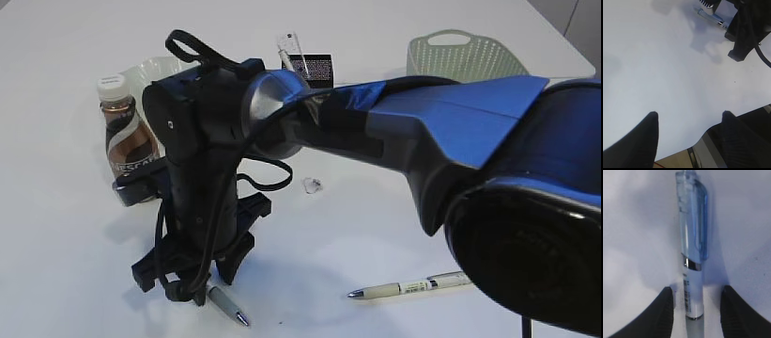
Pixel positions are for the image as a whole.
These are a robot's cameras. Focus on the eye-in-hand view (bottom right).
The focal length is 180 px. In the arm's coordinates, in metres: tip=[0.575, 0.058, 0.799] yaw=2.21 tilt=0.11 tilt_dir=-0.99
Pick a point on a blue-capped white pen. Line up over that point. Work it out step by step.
Blue-capped white pen: at (693, 245)
Where the gripper would land: (695, 291)
Error right in the image ~ 0.000 m
Error up in the image ~ 0.036 m
Image right, in the arm's axes = (cos(yaw), sin(yaw)) = (cos(2.21), sin(2.21)) = (-0.597, 0.803)
Image up, in the arm's axes = (-sin(yaw), cos(yaw)) = (-0.803, -0.597)
Move = error right * image right + error up * image up = 0.000 * (-0.597, 0.803) + 0.036 * (-0.803, -0.597) = (-0.029, -0.021) m
New position = tip + move = (0.575, 0.058) + (-0.029, -0.021) = (0.546, 0.037) m
Distance to move = sqrt((-0.029)**2 + (-0.021)**2) = 0.036 m
Lined up already (within 0.02 m)? 0.036 >= 0.02, so no
